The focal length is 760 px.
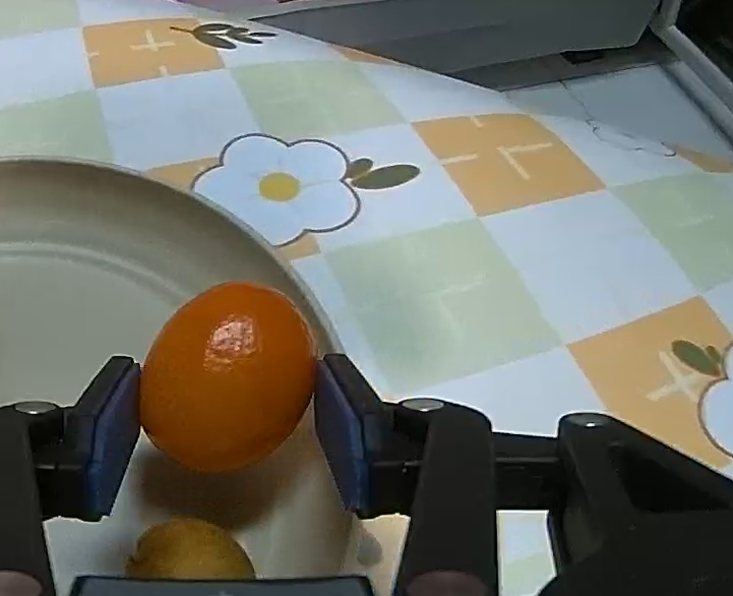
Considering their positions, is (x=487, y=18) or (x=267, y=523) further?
(x=487, y=18)

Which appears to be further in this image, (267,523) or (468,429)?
(267,523)

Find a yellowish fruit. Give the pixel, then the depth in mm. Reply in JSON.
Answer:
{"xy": [193, 548], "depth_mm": 146}

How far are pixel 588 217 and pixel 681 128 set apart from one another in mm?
955

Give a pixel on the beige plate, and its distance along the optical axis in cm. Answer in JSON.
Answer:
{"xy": [86, 218], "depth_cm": 21.4}

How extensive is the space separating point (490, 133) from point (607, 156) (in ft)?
0.15

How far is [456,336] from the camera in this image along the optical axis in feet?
0.72

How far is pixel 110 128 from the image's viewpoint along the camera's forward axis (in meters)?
0.27

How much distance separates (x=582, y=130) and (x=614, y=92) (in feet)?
3.02

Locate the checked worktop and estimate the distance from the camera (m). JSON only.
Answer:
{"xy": [483, 228], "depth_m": 0.249}

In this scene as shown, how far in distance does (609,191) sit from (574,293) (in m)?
0.05

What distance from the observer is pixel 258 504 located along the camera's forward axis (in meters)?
0.17

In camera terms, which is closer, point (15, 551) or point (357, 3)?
point (15, 551)

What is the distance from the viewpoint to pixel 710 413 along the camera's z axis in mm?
207

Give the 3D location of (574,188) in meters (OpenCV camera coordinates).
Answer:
(0.076, -0.037, 0.265)

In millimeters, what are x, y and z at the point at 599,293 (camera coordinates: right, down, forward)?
(74, 0, 234)

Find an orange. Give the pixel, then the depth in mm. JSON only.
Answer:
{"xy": [229, 375], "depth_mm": 139}

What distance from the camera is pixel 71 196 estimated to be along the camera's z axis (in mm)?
213

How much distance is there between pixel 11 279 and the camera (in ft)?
0.69

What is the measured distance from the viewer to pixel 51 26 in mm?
313

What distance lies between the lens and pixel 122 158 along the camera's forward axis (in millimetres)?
258
